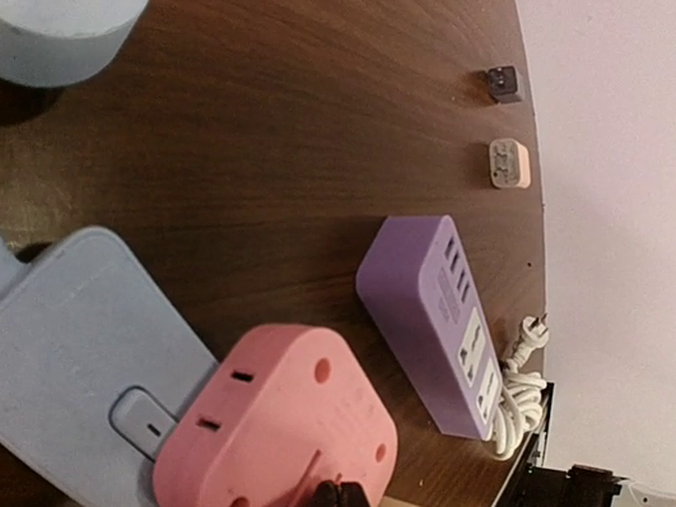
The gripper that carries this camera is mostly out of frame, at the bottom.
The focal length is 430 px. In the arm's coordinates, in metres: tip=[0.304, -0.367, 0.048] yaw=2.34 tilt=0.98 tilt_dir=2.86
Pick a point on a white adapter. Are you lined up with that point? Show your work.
White adapter: at (50, 19)
Spot straight below the gripper: (212, 444)
Gap right in the picture ≈ -0.063 m
Gap up in the picture ≈ 0.093 m
Picture right, in the arm's axes = (cos(yaw), sin(yaw)) = (cos(2.34), sin(2.34)) = (-0.696, 0.718)
Picture up, in the arm's axes = (-sin(yaw), cos(yaw)) = (-0.718, -0.696)
Move = gap right × picture right + gap up × picture up = -0.063 × (-0.696, 0.718) + 0.093 × (-0.718, -0.696) = (-0.023, -0.110) m
New position = tip + move = (0.304, -0.367) + (-0.023, -0.110) = (0.281, -0.477) m
Distance to move = √((-0.023)² + (-0.110)²) = 0.112 m
Lined up (within 0.02 m)? 0.112 ≥ 0.02, so no
